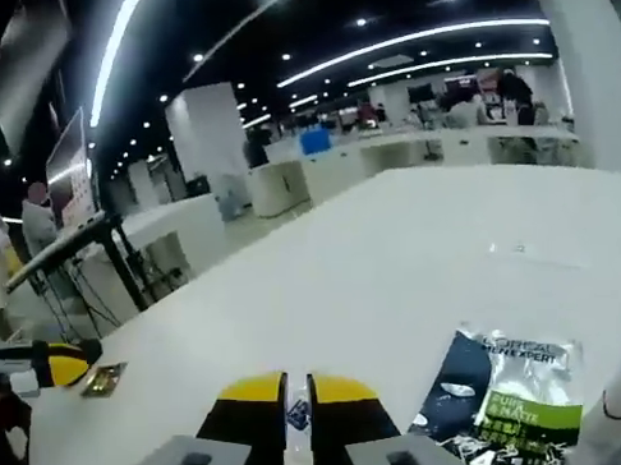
(1) How far does the camera sit from pixel <272, 202>? A rough figure will do. Reply in plain English.
Solution: Estimated at 139 in.
(2) How far does the camera sit from pixel <102, 391>? A rough figure will do. Reply in plain English.
Solution: Estimated at 8 in.
(3) How far does the camera sit from pixel <83, 233>? A rough figure will do. Reply in plain English.
Solution: Estimated at 15 in.
(4) How far does the camera sit from pixel <314, 189>? A rough figure will do. Reply in plain English.
Solution: Estimated at 116 in.
